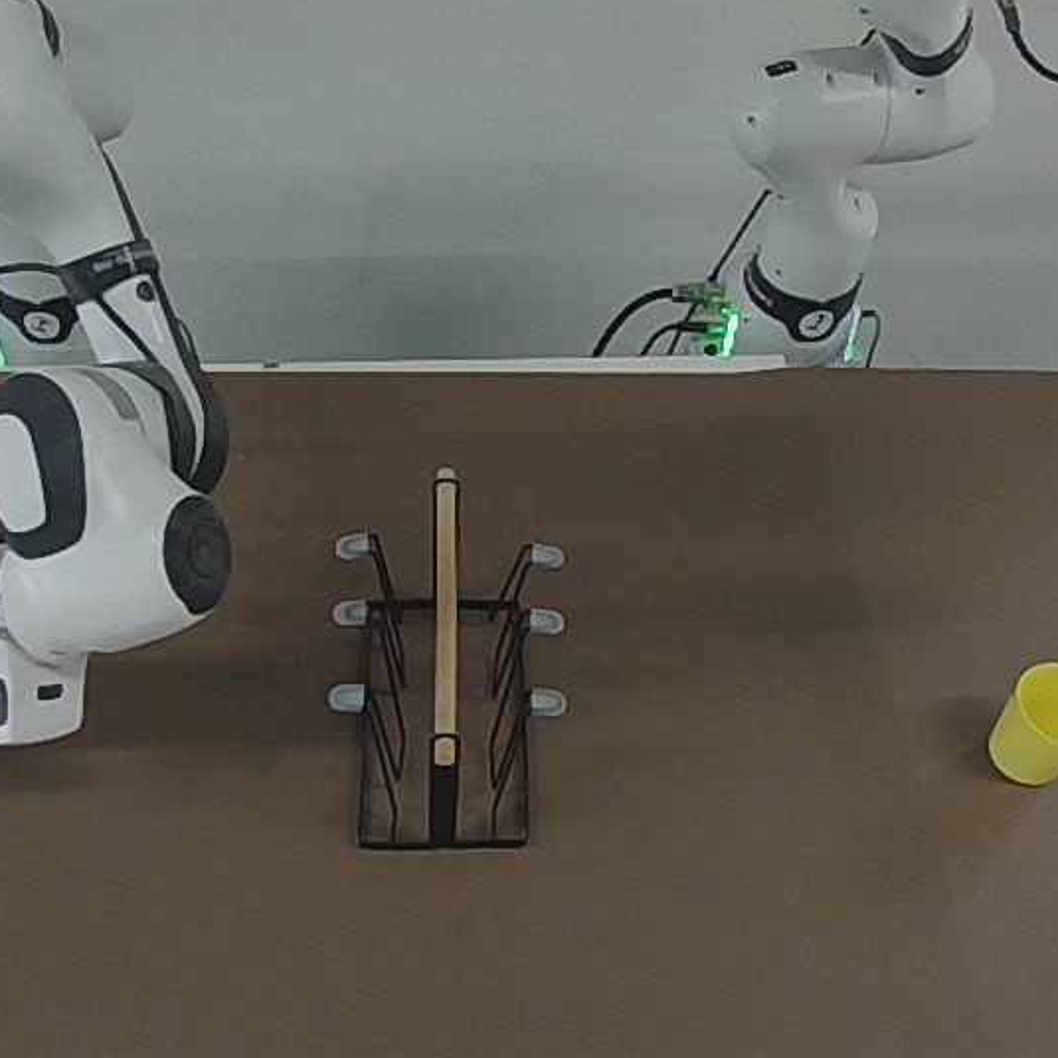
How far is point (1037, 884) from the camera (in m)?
0.930
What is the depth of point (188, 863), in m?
0.930
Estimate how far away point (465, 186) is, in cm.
180.2
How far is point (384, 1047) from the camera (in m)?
0.855
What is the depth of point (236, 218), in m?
1.828
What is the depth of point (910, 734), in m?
1.004
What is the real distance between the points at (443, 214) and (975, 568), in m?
1.043
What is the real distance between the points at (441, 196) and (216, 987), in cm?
129.8
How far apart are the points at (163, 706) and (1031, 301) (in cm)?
170.4
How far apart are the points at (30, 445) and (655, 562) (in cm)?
59.7
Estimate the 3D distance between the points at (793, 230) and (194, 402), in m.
0.719
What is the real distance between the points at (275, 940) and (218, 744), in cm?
17.3
